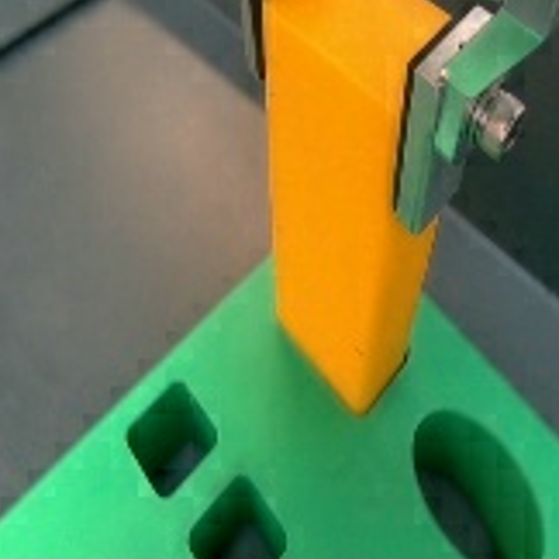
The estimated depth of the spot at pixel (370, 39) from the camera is 124 mm.
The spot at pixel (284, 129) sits 151 mm from the camera.
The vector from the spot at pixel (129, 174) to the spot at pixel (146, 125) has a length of 31 mm.
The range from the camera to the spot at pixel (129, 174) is 330 mm.
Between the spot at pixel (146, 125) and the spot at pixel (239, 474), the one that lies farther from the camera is the spot at pixel (146, 125).
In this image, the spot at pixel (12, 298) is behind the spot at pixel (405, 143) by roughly 177 mm.
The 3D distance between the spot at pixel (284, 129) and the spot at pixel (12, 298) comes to 204 mm.
